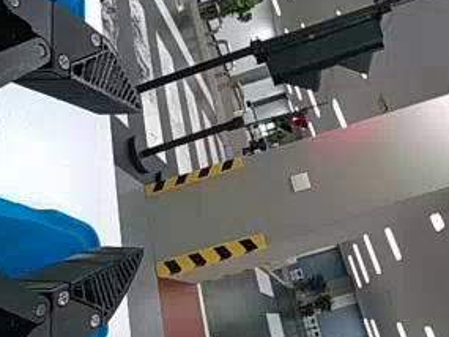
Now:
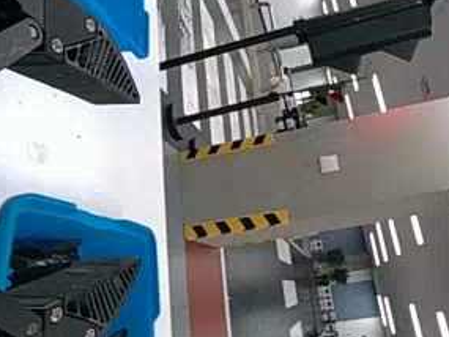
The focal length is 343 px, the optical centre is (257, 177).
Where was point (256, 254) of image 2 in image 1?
[236, 289]
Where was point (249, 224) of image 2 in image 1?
[225, 253]
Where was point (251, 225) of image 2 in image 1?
[227, 254]
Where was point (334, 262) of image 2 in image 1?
[317, 289]
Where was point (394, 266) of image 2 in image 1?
[376, 286]
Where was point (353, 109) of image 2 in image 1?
[318, 134]
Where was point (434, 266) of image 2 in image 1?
[415, 280]
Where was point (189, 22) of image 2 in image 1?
[147, 58]
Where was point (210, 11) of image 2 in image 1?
[168, 49]
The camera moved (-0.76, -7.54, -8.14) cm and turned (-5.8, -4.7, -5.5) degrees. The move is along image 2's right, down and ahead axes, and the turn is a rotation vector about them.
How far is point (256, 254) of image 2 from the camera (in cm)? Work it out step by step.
Match in image 1: (236, 289)
Lens distortion: small
With the camera's turn undone = (236, 289) rotated by (5.8, 4.7, 5.5) degrees = (256, 250)
Parallax in y = 250 − 254 = -4 px, too small to triangulate
Depth by eye ≈ 497.5 cm
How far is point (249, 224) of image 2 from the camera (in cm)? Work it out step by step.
Match in image 1: (225, 253)
Lens distortion: small
With the camera's turn undone = (225, 253) rotated by (5.8, 4.7, 5.5) degrees = (248, 215)
Parallax in y = 215 − 224 = -9 px, too small to triangulate
Depth by eye ≈ 254.3 cm
